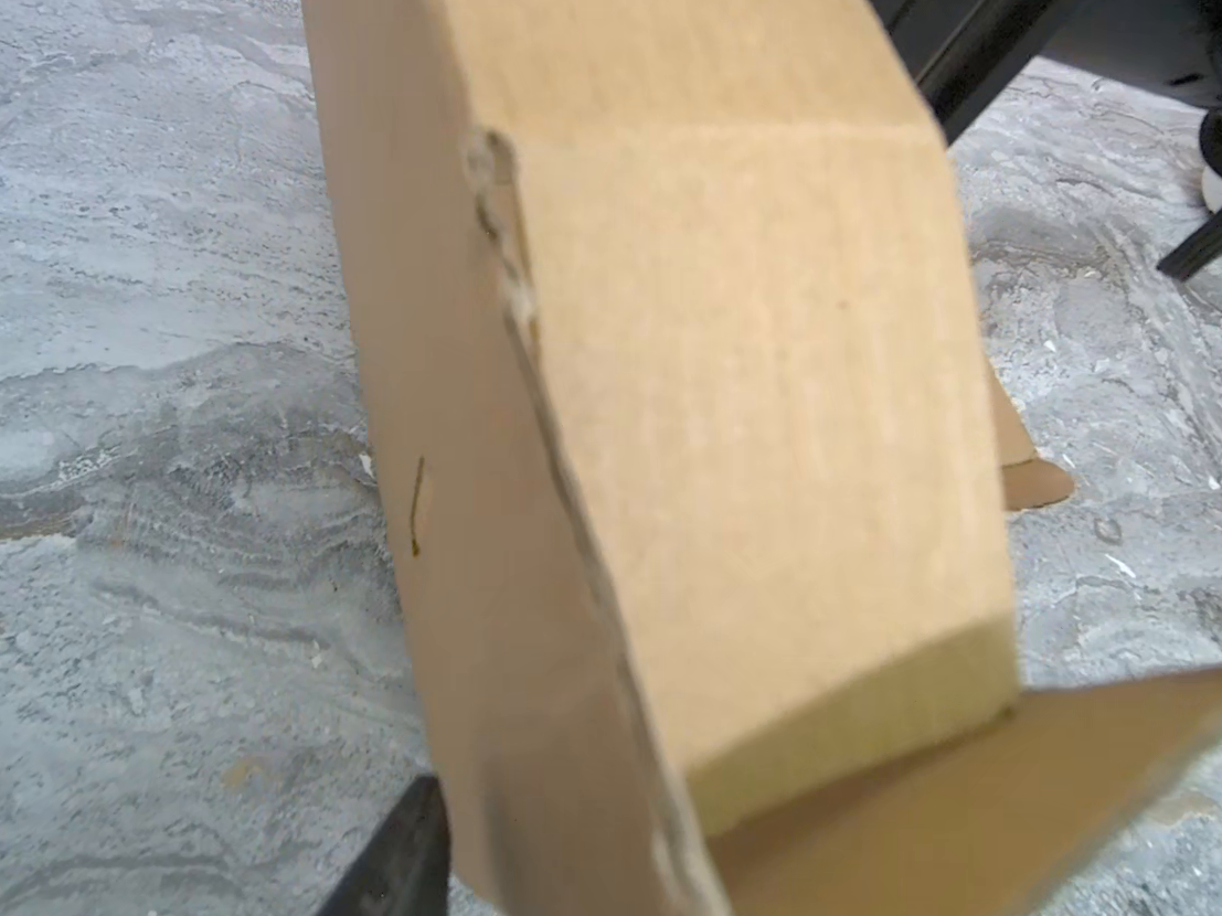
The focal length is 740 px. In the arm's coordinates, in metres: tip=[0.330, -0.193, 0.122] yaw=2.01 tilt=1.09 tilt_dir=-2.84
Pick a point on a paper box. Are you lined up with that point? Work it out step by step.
Paper box: pixel (681, 278)
Where the gripper would land, going straight down: (507, 880)
Gap right in the image ≈ -0.010 m (measured in the arm's xy plane; from this camera angle, the point appears right of the landing spot)
Gap up in the image ≈ 0.028 m
Image right, in the arm's axes = (cos(yaw), sin(yaw)) = (cos(2.01), sin(2.01)) = (-0.425, 0.905)
Image up, in the arm's axes = (-sin(yaw), cos(yaw)) = (-0.905, -0.425)
Move = gap right · image right + gap up · image up = -0.010 · (-0.425, 0.905) + 0.028 · (-0.905, -0.425) = (-0.021, -0.021) m
New position = tip + move = (0.330, -0.193) + (-0.021, -0.021) = (0.309, -0.214) m
Length of the move = √((-0.021)² + (-0.021)²) = 0.030 m
Lined up (within 0.02 m)? 0.030 ≥ 0.02, so no
